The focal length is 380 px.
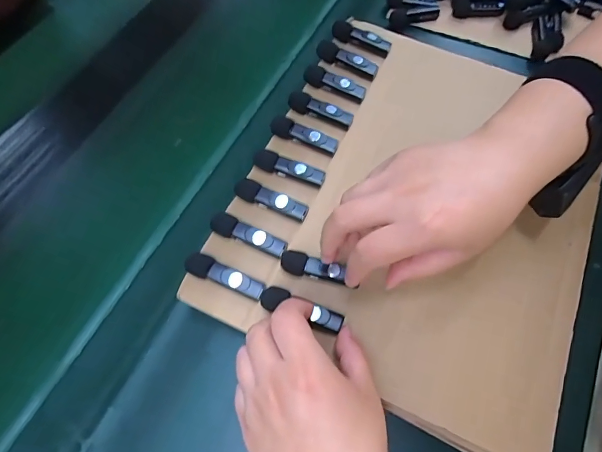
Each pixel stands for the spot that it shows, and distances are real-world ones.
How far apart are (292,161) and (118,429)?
258mm

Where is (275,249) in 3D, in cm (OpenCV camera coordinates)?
(-2.0, 1.9, 31.3)

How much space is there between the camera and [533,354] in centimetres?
29.6

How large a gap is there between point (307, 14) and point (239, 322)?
0.644 m

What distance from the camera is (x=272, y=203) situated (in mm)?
325

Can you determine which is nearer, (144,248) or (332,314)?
(332,314)

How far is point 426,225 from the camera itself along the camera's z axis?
0.218 m

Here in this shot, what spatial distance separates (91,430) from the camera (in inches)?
12.49

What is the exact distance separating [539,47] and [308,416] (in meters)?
0.493

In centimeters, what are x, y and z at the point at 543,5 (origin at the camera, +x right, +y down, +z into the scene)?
(31.3, -28.4, 46.2)

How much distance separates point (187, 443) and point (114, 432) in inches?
2.30

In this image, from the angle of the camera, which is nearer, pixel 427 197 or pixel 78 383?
pixel 427 197

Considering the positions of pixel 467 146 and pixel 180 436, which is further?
pixel 180 436

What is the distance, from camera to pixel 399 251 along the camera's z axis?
22.5cm

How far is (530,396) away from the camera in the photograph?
281mm

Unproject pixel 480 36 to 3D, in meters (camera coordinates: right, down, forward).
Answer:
(0.229, -0.241, 0.465)

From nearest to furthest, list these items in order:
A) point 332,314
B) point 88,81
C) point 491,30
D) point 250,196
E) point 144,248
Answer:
point 332,314
point 250,196
point 144,248
point 491,30
point 88,81

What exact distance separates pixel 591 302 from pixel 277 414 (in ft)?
1.009

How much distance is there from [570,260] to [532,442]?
0.153 m

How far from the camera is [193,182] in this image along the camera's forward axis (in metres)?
0.413

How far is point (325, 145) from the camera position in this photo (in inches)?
13.79

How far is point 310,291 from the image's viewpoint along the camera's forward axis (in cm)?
31.0

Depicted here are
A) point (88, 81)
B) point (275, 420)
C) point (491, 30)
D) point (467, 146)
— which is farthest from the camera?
point (88, 81)
